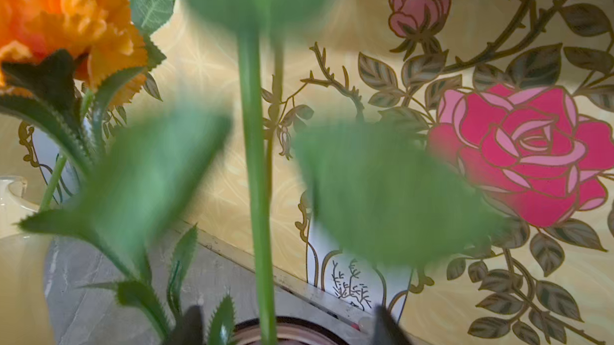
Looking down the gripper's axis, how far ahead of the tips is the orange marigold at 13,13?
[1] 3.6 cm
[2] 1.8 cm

1

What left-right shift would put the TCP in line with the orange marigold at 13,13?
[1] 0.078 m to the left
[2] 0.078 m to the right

1

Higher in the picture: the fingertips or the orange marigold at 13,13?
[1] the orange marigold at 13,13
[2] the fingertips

1

